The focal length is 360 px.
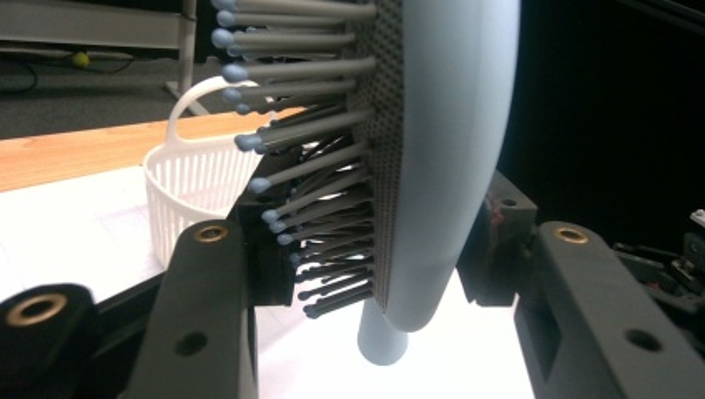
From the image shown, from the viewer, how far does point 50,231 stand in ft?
0.90

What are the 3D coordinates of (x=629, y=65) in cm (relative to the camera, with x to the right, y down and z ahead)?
(64.7, -31.5, 83.8)

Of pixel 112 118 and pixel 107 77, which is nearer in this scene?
pixel 112 118

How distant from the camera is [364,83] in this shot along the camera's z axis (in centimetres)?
6.8

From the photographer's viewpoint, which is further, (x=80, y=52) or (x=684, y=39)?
(x=80, y=52)

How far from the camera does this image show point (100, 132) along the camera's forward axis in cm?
40.8

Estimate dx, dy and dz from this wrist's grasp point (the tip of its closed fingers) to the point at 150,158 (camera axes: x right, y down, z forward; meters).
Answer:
(-0.140, -0.023, 0.131)

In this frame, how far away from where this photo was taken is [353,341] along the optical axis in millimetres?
294

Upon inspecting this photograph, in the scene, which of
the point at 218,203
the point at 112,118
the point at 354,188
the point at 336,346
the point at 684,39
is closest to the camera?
the point at 354,188

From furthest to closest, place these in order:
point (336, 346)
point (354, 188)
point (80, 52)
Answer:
point (80, 52), point (336, 346), point (354, 188)

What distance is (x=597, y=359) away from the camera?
51 millimetres

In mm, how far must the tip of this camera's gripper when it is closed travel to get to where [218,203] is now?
247

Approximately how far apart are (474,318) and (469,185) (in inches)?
13.34

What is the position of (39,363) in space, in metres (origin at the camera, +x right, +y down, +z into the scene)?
(-0.044, 0.023, 0.050)

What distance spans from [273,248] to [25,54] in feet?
7.06

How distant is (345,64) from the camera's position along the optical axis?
66 mm

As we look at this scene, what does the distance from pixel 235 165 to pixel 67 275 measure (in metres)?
0.14

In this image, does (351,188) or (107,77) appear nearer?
(351,188)

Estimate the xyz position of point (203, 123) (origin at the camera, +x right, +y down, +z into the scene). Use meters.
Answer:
(-0.201, -0.102, 0.483)

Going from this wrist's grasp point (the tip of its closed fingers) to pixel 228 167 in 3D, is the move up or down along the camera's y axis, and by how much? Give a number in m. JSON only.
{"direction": "up", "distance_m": 0.023}

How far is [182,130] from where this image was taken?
0.46 metres

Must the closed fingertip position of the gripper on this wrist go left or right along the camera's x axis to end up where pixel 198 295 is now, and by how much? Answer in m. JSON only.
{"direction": "left", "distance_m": 0.031}

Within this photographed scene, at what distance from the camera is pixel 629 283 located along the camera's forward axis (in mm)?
63

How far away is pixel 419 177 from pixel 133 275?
0.921ft

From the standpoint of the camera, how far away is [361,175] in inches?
3.02

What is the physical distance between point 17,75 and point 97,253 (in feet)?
5.73

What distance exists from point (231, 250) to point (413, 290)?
0.136ft
